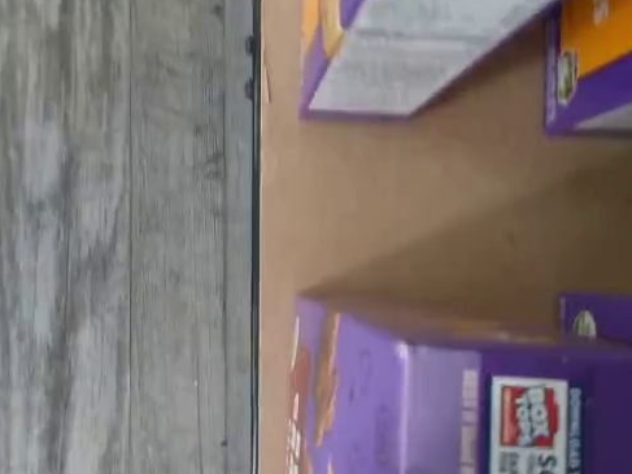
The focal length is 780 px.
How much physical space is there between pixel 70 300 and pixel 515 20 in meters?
0.270

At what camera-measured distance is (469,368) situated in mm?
130

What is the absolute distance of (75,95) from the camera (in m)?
0.389

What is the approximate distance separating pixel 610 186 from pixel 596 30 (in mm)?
78

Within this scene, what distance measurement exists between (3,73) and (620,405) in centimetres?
34.3

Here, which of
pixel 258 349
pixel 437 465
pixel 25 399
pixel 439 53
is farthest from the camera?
pixel 25 399

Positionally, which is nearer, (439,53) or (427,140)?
(439,53)

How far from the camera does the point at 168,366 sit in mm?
390

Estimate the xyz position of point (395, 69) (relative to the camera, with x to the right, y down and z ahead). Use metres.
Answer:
(0.025, -0.052, 0.244)

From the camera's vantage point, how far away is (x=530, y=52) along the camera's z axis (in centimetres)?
34.0

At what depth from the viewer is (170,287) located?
39.1cm

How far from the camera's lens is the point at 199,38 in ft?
1.302

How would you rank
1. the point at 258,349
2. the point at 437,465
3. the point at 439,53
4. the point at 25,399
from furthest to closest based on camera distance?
the point at 25,399 > the point at 258,349 > the point at 439,53 > the point at 437,465

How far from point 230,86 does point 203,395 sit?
157 millimetres

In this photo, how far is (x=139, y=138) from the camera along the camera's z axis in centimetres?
39.2

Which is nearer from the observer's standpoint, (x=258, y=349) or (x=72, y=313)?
(x=258, y=349)

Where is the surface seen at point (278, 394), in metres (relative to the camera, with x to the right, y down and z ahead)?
(-0.016, 0.065, 0.325)

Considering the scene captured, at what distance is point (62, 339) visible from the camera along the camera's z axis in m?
0.384

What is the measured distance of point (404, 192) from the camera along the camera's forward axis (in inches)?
13.14

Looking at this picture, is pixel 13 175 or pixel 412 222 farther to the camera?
pixel 13 175

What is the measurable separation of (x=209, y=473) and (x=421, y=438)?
284 millimetres

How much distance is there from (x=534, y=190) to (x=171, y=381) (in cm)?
19.6

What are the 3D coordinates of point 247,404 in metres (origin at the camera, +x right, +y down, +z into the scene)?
(-0.035, 0.084, 0.394)
